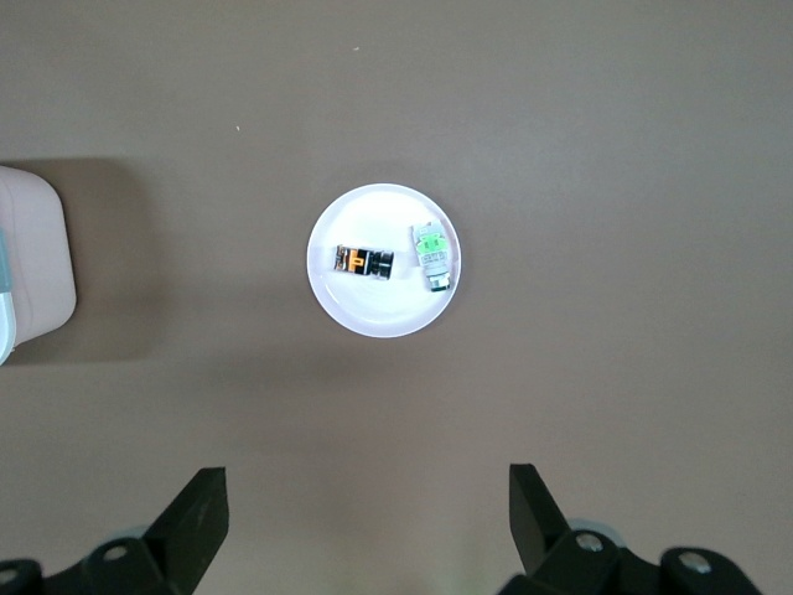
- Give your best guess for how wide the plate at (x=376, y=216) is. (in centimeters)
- Somewhere near 18.3 centimeters.
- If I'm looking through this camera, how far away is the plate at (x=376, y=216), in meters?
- 0.579 meters or so.
